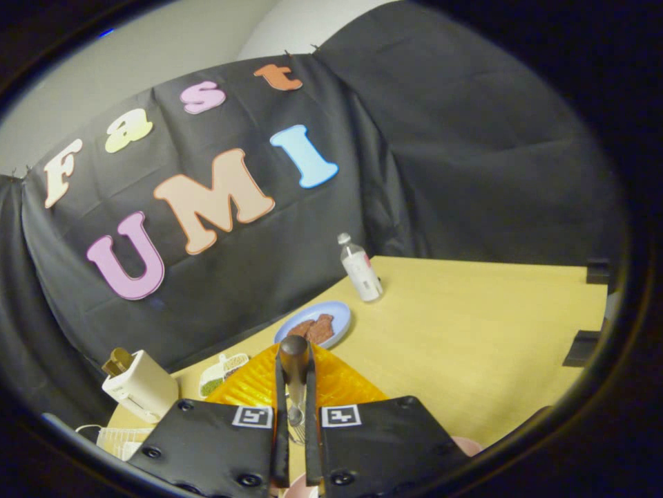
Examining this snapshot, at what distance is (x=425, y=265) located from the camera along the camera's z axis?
620 mm

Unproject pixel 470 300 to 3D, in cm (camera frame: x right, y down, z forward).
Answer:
(28.2, 11.1, 37.9)

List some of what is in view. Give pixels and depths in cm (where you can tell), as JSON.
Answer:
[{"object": "cream toaster", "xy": [140, 387], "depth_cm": 25.2}, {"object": "pale wooden table", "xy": [473, 332], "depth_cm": 29.8}, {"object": "small clear plastic bottle", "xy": [360, 271]}, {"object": "dark rounded handle", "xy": [294, 360]}, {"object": "ribbed translucent orange plate", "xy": [259, 387], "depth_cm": 8.0}, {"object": "light-blue plate", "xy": [339, 321]}]

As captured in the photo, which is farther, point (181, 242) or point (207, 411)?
point (181, 242)

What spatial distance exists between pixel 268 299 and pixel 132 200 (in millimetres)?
684

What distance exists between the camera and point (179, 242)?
26.02 inches

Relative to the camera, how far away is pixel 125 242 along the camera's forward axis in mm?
557

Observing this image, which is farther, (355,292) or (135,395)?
(355,292)

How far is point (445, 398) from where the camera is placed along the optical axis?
20.4 cm

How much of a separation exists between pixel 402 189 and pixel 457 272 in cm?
61.3

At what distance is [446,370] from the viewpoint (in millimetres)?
254

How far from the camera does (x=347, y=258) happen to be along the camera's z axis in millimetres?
559

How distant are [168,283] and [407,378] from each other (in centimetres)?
79.1

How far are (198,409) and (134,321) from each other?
2.908 feet

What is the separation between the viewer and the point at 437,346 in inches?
12.30

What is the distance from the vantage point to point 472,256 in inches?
35.79

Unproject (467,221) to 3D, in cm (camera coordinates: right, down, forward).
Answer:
(60.2, -14.0, 85.5)

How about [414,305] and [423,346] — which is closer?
[423,346]
